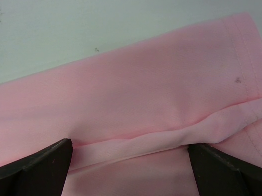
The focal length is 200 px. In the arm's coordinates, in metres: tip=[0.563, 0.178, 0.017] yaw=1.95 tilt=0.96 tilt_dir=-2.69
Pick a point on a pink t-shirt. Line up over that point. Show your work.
Pink t-shirt: at (136, 97)
Where the gripper would land: (129, 143)
Offset right in the image ~ 0.005 m
Offset up in the image ~ 0.037 m
Image right, in the arm's axes = (cos(yaw), sin(yaw)) = (cos(1.95), sin(1.95)) = (-0.370, 0.929)
Image up, in the arm's axes = (-sin(yaw), cos(yaw)) = (-0.929, -0.370)
Move = offset right * image right + offset up * image up = 0.005 * (-0.370, 0.929) + 0.037 * (-0.929, -0.370) = (-0.036, -0.009) m
Target = tip + move = (0.563, 0.178) + (-0.036, -0.009) = (0.527, 0.169) m
Distance to move = sqrt((-0.036)**2 + (-0.009)**2) = 0.037 m
Lined up to begin with (within 0.02 m)? 0.037 >= 0.02, so no
